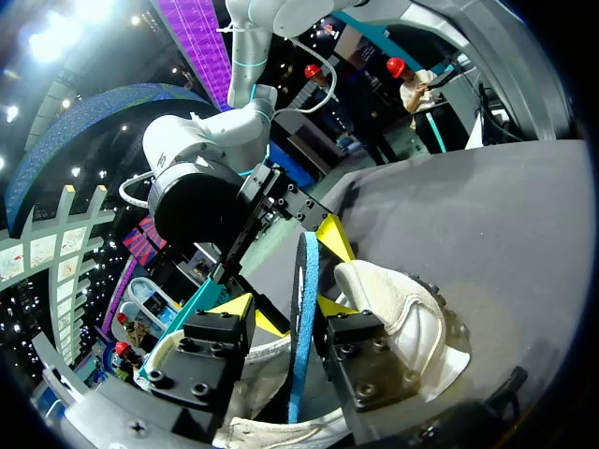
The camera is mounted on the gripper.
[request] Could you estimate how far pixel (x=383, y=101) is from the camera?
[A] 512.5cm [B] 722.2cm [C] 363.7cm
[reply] C
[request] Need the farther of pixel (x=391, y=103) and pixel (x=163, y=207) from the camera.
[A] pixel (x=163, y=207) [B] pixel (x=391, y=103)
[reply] B
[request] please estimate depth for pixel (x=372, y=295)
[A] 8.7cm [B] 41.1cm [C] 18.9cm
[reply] A
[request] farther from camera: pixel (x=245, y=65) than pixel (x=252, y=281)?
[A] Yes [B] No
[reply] B
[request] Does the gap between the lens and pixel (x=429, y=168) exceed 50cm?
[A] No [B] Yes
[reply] A
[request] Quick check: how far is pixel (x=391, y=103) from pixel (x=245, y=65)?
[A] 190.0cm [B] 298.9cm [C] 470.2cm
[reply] C
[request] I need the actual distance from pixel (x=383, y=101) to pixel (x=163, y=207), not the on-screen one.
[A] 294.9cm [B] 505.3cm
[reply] B
